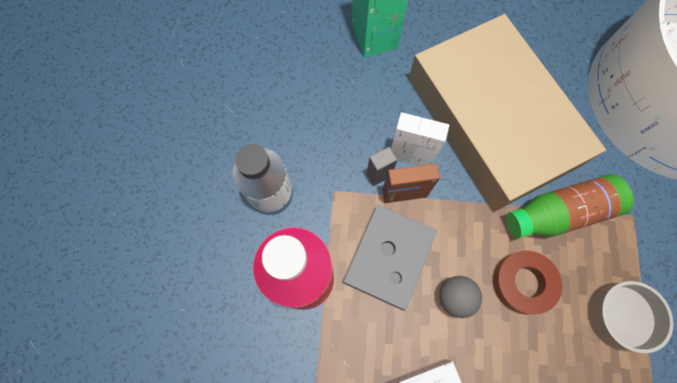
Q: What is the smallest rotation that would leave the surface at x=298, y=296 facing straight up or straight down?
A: 61 degrees
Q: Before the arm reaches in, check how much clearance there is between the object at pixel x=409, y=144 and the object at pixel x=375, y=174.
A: 1 cm
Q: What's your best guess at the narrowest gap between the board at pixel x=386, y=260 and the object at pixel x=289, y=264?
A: 1 cm
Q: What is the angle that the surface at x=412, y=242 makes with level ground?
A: 0 degrees
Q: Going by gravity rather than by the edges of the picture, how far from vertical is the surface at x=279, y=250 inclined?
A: 90 degrees
